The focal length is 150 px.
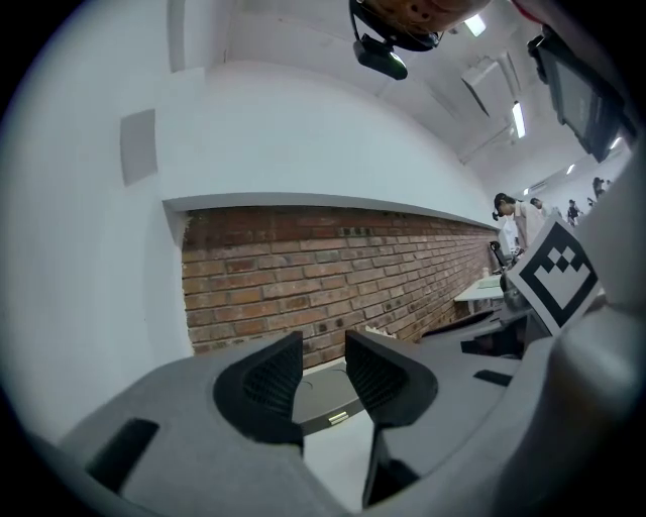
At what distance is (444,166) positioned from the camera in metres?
1.377

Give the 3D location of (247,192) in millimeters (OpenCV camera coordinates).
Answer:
(-260, -228, 470)

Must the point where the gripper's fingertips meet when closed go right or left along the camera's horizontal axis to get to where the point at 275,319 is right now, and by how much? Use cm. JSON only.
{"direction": "left", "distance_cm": 19.0}

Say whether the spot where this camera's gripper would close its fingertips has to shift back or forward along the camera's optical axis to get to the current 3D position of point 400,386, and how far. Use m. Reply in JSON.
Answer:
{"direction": "back", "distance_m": 0.061}

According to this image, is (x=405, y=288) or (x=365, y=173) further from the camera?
(x=405, y=288)

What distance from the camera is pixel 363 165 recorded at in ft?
2.373

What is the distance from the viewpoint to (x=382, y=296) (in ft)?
2.422

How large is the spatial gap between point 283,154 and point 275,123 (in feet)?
0.776

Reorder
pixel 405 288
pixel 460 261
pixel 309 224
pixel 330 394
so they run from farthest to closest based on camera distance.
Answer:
pixel 460 261, pixel 405 288, pixel 309 224, pixel 330 394

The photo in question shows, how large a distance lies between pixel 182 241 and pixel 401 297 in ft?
3.539

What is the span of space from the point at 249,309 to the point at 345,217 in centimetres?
62.0

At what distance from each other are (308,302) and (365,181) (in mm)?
632

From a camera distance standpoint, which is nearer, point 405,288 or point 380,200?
point 380,200

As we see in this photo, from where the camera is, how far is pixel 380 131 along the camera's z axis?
93.7 cm

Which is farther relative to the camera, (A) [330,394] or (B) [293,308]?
(B) [293,308]

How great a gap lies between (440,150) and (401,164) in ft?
5.122

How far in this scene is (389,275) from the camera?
0.791 m

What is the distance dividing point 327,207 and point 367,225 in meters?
0.252

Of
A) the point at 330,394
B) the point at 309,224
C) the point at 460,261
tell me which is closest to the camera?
the point at 330,394

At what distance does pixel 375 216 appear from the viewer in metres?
0.869

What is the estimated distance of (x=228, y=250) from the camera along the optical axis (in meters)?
0.540

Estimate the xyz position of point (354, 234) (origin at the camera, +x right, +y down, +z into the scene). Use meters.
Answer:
(0.163, -0.122, 0.775)

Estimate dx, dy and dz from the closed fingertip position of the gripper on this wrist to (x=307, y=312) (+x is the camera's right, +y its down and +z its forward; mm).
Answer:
(-72, 165, 480)

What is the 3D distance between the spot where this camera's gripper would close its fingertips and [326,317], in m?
0.538

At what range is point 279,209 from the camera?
2.154ft

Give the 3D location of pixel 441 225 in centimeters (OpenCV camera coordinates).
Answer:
(109.6, -30.3, 119.4)

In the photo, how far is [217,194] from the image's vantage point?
43.1cm
